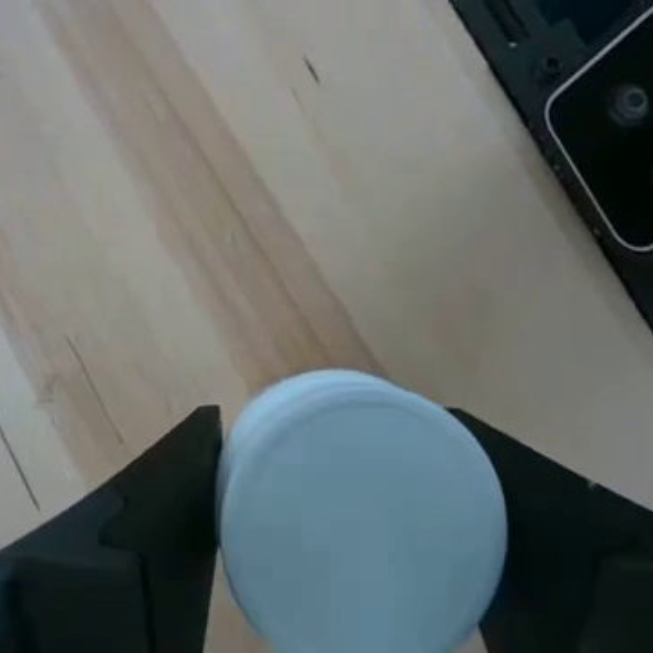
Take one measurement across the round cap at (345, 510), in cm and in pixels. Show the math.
True span ~ 3.6 cm
Endpoints: (218, 510), (503, 510)
Span in pixels = 503 - 218 = 285 px
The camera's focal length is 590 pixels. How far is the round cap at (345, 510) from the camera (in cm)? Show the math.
Depth = focal length * true span / span in pixels = 590 * 3.6 / 285 = 7.5 cm
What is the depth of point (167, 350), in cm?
14.1
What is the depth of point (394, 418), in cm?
7.7
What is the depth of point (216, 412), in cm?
10.5
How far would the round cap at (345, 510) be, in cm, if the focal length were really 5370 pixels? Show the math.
Depth = focal length * true span / span in pixels = 5370 * 3.6 / 285 = 67.8 cm
